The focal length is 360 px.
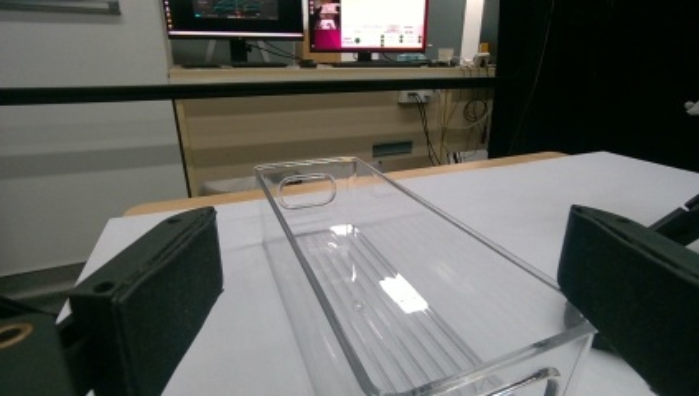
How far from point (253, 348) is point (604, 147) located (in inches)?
60.11

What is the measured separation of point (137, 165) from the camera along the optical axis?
1265 mm

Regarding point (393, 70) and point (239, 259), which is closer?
point (239, 259)

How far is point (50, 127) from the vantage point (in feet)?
3.71

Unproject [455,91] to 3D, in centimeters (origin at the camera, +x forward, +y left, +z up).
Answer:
(166.4, -49.0, 49.4)

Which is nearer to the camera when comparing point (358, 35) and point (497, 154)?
point (497, 154)

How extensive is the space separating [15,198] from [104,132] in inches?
13.67

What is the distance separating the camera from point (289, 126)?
145.8 centimetres

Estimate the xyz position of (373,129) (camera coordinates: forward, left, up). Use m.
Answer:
(1.604, -0.102, 0.305)

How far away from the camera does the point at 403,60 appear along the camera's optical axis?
1.87 metres

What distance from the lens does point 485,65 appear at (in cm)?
173.4

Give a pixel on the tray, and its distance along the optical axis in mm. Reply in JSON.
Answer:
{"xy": [412, 289], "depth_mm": 270}

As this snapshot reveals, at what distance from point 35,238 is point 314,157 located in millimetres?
1033

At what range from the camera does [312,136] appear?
1.51 meters

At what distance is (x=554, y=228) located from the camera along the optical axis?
0.37m

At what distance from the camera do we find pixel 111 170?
4.056 feet

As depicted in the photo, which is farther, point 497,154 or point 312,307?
point 497,154

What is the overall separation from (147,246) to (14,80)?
141.8 cm
